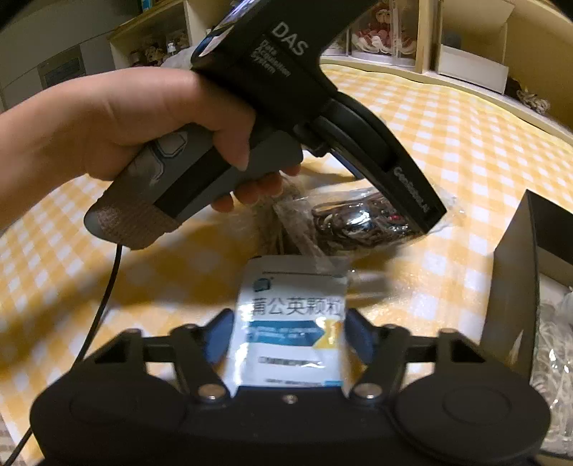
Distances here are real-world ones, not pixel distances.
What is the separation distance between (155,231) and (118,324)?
81 mm

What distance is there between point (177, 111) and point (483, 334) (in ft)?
0.731

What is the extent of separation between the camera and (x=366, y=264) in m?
0.188

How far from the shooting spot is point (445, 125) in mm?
308

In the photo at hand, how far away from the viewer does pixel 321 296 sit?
0.458ft

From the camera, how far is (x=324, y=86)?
0.325 ft

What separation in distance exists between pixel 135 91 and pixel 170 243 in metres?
0.138

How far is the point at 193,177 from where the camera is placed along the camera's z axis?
135 millimetres

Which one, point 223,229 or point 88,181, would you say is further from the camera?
point 88,181

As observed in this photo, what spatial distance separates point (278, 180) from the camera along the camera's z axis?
0.160 m

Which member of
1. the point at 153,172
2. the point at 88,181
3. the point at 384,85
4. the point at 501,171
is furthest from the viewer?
the point at 384,85

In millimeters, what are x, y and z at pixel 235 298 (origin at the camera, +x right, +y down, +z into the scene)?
(-38, 34, 174)

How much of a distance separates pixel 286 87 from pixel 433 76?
20.59 inches

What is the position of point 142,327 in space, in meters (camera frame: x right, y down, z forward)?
(-0.104, 0.055, 0.158)

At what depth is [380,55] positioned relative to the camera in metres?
0.474

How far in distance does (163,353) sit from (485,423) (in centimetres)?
9.7

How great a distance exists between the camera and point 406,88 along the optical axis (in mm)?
400

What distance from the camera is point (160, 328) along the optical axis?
15.9 cm

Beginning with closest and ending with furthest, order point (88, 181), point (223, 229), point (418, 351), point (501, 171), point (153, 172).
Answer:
point (418, 351) < point (153, 172) < point (223, 229) < point (501, 171) < point (88, 181)

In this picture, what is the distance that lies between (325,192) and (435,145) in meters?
0.170

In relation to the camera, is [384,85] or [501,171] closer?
[501,171]

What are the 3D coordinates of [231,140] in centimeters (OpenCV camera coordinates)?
(-3.0, -5.2, 11.9)

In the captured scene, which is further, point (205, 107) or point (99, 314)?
point (99, 314)
